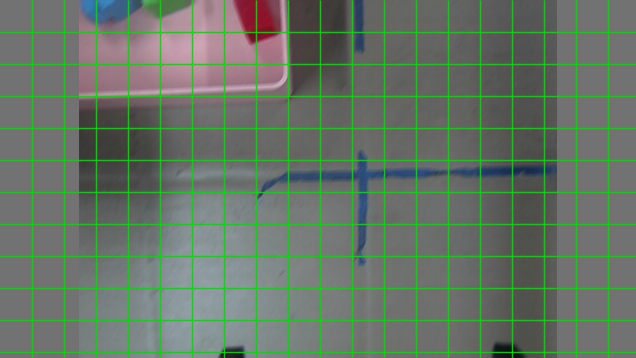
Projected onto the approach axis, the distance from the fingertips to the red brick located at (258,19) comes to 279 millimetres.
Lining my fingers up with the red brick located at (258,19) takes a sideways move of 92 millimetres to the left.
